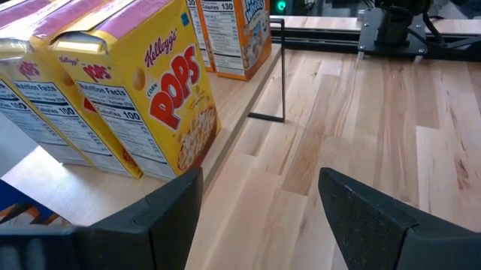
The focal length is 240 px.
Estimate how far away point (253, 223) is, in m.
0.32
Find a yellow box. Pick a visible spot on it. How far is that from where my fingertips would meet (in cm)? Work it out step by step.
Where the fingertips would meet: at (264, 179), depth ≈ 11.0 cm
Yellow box: at (137, 72), depth ≈ 12.7 cm
Ahead = object depth − fingertip depth = 12.7 − 11.0 = 1.7 cm
Right of the fingertips ≈ -6.5 cm
Down from the fingertips ≈ -5.3 cm
Straight-line distance = √(ahead² + right² + down²) = √(1.7² + (-6.5)² + (-5.3)²) = 8.6 cm
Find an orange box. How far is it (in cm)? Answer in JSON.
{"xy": [236, 17], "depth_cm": 22.5}
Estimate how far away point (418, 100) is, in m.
0.42
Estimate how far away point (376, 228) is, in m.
0.07
